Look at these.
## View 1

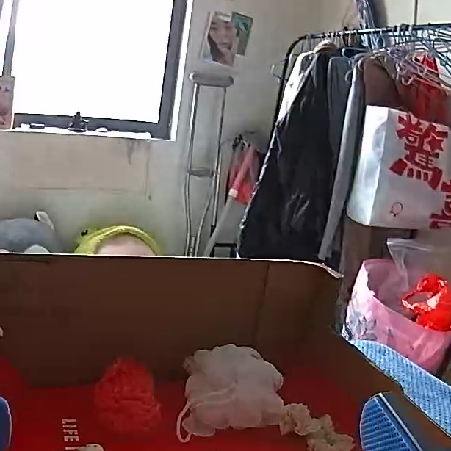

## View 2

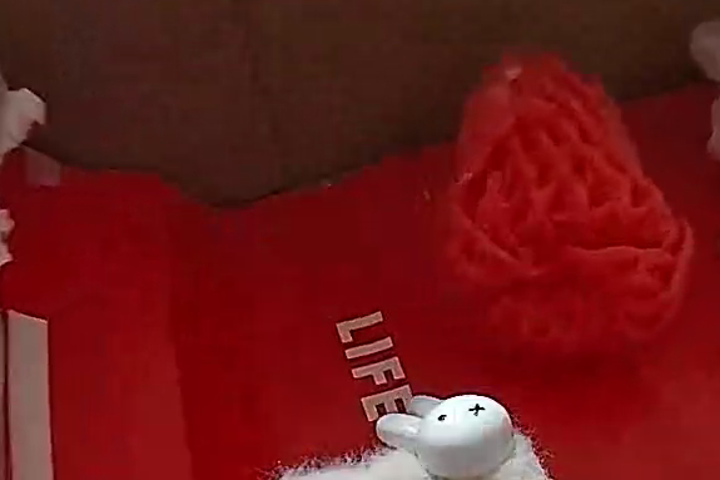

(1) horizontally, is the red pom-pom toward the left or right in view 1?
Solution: left
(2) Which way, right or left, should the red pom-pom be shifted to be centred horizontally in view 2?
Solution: left
